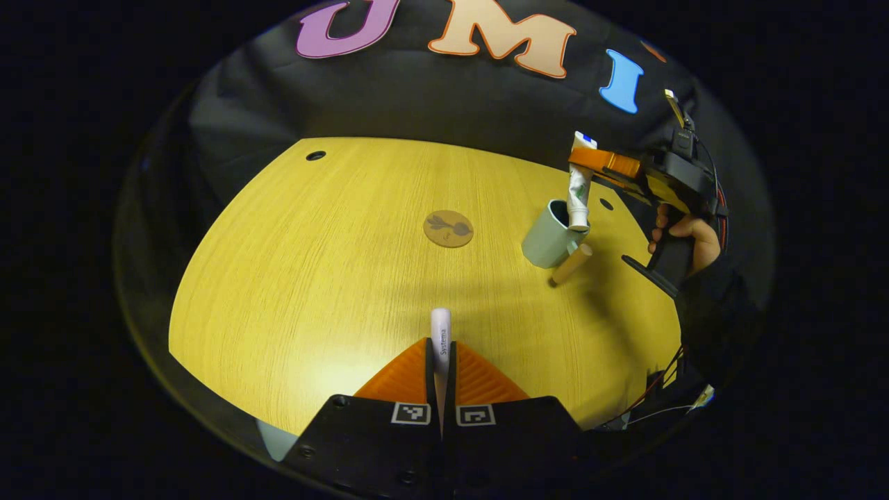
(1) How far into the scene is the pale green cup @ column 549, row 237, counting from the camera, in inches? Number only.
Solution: 11.0
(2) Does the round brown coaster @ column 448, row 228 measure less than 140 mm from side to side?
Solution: Yes
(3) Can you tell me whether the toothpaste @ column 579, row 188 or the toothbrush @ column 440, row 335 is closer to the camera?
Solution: toothbrush
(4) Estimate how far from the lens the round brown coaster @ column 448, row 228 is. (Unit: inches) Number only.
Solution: 13.9
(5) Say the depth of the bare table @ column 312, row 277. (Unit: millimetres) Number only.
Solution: 258
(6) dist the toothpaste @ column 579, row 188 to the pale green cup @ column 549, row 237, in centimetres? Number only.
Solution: 8.7
